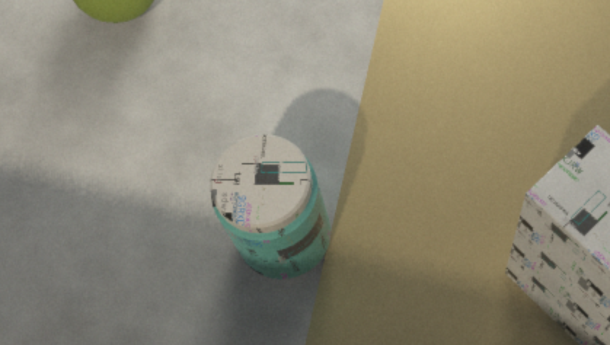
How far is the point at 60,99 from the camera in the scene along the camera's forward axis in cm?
82.1

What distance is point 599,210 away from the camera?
21.53 inches

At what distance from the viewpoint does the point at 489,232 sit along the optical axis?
730mm

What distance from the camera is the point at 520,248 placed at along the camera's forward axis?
0.641 metres

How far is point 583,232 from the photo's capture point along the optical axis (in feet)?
1.782

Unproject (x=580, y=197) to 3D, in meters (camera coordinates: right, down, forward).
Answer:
(0.163, 0.015, 0.551)

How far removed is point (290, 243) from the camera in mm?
661

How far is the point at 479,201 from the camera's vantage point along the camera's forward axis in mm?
740

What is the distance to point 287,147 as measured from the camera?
64.4 cm
